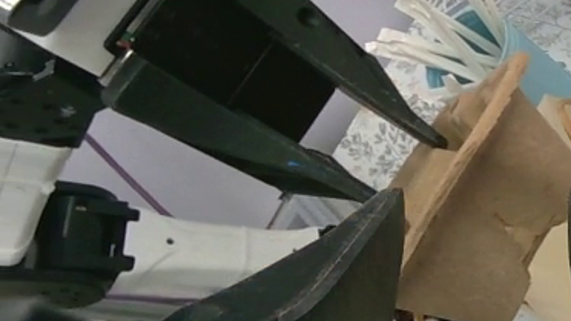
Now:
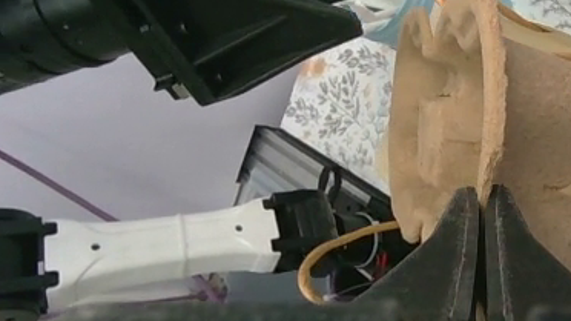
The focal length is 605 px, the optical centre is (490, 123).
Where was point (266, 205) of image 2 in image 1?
[319, 234]
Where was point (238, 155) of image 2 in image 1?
hidden
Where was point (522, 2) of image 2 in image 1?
out of view
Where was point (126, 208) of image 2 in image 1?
[176, 205]
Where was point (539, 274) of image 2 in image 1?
on the gripper
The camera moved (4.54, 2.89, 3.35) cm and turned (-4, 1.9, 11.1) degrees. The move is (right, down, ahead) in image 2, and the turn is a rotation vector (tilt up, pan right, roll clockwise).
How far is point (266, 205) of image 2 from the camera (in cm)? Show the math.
Match in image 1: (319, 234)
Lens distortion: small
Corrected for the turn = (319, 234) rotated by (4, -1.9, -11.1) degrees = (320, 224)
Parallax in x = 320 − 266 = 54 px
Pixels from centre = 320 − 490 = -170 px
Depth = (focal length × move right − pixels from centre × move ahead) / parallax = (605 × 4.54 − (-170) × 3.35) / 54 = (2746.7 − (-569.5)) / 54 = 3316.2 / 54 = 61.4 cm
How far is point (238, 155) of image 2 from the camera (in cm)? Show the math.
Match in image 1: hidden, so can't triangulate
Depth by eye ≈ 91.6 cm
